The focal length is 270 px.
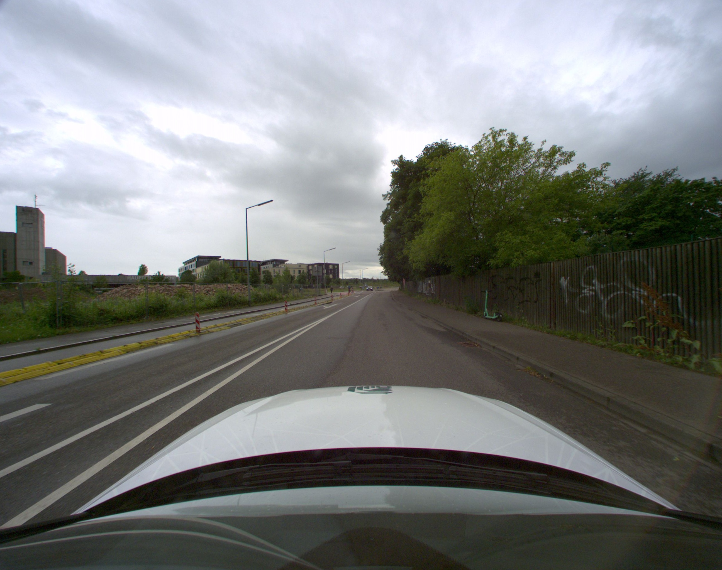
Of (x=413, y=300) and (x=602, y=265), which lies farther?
(x=413, y=300)

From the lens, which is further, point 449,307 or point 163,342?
point 449,307

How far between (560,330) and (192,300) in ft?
62.5

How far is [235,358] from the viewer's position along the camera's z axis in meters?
5.91

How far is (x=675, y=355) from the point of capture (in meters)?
4.70

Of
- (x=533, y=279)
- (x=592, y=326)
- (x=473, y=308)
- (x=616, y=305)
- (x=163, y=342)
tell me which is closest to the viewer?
(x=616, y=305)

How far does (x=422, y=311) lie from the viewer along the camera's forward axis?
49.1 ft

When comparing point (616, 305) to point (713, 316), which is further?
point (616, 305)

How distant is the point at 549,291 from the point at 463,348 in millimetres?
3651

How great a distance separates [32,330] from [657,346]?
1769 centimetres

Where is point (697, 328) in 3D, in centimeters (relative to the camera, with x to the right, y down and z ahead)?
(553, 73, 451)

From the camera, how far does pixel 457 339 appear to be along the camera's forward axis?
7.89 m

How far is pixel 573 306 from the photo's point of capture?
717 centimetres

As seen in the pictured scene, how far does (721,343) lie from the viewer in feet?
13.8

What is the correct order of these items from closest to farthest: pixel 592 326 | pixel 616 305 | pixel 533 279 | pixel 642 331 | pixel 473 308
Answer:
pixel 642 331 → pixel 616 305 → pixel 592 326 → pixel 533 279 → pixel 473 308

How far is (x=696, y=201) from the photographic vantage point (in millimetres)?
36312

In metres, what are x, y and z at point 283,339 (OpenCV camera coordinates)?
(-2.42, 1.64, 7.96)

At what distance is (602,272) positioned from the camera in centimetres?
630

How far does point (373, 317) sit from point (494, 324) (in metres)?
5.93

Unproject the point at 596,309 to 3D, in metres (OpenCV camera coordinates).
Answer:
(5.51, 0.61, 6.47)

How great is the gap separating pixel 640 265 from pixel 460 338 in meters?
4.27

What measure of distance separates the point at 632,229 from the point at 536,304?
50.2m

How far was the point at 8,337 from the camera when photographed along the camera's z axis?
856 centimetres
